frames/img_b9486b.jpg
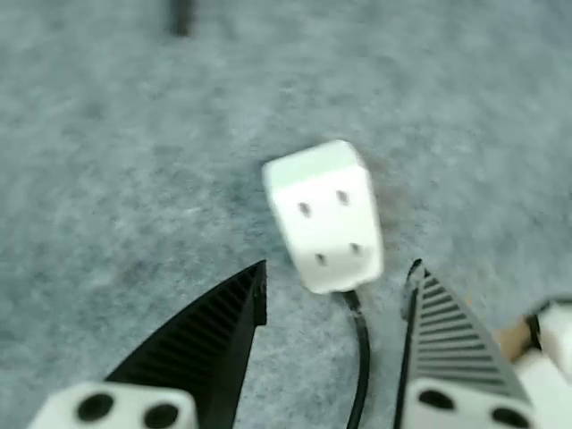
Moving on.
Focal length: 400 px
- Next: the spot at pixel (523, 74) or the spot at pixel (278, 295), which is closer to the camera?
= spot at pixel (523, 74)
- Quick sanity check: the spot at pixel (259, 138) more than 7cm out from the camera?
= yes
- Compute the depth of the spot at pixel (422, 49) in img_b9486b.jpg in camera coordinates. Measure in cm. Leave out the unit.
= 12.2
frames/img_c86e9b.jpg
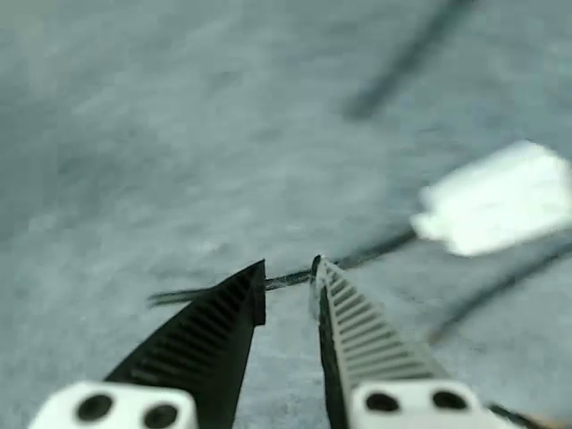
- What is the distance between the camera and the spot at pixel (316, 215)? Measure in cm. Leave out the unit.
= 17.7
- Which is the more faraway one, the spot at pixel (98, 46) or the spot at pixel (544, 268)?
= spot at pixel (544, 268)
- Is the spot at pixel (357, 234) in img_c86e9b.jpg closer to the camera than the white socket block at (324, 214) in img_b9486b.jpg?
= no
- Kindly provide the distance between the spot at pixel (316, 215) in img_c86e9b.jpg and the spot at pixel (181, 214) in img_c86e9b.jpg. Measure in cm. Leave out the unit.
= 5.9
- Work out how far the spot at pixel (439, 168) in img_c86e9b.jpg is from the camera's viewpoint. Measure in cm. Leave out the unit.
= 16.7
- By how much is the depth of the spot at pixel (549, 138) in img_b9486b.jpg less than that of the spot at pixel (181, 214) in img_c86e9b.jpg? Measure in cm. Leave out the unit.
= 3.3
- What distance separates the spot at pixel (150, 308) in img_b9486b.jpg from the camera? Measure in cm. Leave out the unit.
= 15.9
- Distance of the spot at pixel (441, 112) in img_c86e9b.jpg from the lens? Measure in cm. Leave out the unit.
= 15.6
